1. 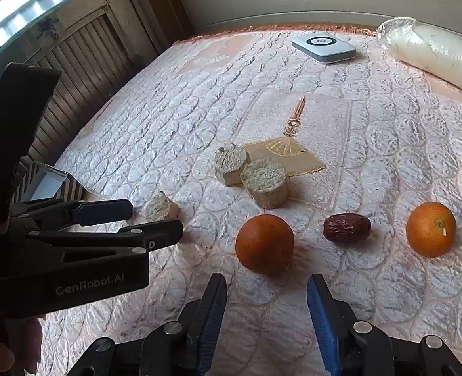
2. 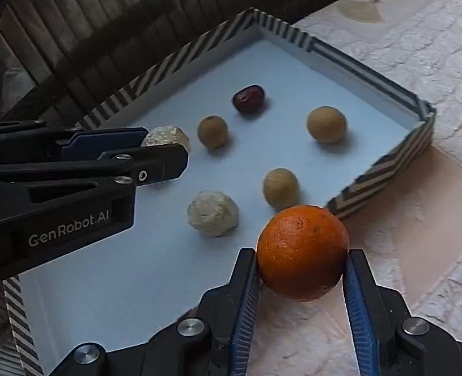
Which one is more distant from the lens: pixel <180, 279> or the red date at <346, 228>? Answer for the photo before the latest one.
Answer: pixel <180, 279>
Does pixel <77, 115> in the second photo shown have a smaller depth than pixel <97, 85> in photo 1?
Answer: yes
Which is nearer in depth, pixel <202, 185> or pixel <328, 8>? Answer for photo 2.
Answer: pixel <202, 185>
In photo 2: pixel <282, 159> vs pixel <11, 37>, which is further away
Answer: pixel <11, 37>
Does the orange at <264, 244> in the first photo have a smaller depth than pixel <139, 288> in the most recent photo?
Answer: yes
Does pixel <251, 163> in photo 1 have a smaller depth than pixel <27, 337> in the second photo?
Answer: yes
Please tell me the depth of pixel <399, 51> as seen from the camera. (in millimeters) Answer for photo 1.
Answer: about 217 mm
